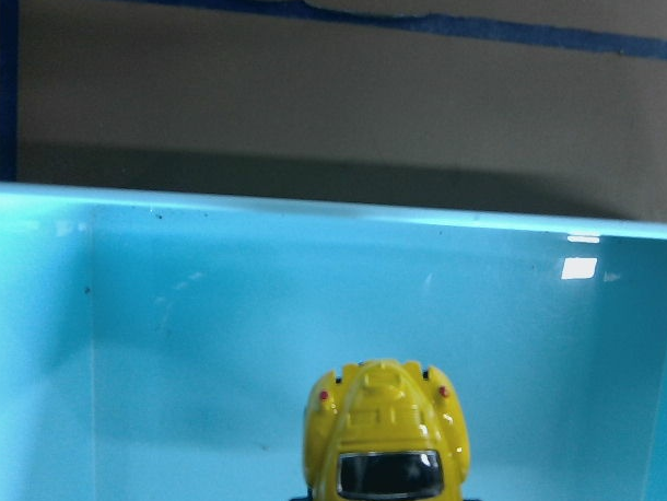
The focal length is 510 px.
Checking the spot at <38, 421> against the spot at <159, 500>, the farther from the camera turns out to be the spot at <159, 500>.
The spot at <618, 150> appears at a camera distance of 25 cm.
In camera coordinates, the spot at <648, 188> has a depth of 25 cm.
